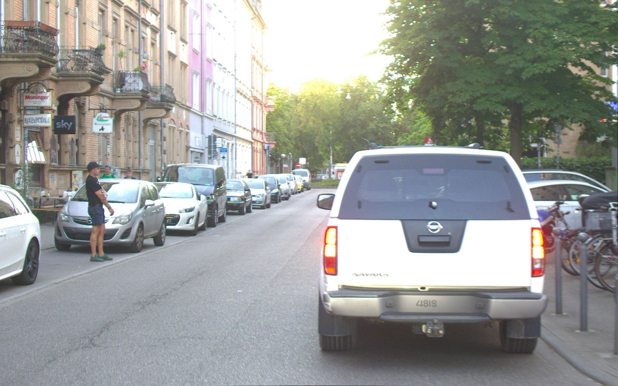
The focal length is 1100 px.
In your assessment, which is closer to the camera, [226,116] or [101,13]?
[101,13]

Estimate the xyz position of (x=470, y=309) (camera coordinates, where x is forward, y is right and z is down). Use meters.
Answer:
(8.39, 1.25, 0.91)

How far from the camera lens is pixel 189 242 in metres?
25.5

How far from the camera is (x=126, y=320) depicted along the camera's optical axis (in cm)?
1157

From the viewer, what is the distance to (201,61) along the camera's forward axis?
6178 cm

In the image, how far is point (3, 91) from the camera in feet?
92.4

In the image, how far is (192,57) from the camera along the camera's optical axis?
194 ft

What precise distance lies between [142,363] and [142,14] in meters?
38.0

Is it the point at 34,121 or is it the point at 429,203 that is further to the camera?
the point at 34,121

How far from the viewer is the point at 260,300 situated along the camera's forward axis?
1333 centimetres

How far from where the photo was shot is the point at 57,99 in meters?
30.1

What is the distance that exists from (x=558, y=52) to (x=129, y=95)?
2030 centimetres

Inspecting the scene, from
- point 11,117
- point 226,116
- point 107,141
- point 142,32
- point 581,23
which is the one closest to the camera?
point 581,23

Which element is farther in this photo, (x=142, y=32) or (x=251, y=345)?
(x=142, y=32)

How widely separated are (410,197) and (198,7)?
53.0m

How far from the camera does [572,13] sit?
27305 millimetres

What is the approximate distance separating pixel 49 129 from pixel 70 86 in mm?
1819

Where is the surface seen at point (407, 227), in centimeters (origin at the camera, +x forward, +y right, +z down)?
(845, 77, 30)

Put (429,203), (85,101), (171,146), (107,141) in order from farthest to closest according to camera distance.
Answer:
(171,146) > (107,141) > (85,101) > (429,203)

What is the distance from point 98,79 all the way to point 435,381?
27261 millimetres

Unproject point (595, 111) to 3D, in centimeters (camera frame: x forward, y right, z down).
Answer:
(2614, 685, -183)

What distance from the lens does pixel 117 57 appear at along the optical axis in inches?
1616

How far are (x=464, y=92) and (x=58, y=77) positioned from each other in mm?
11299
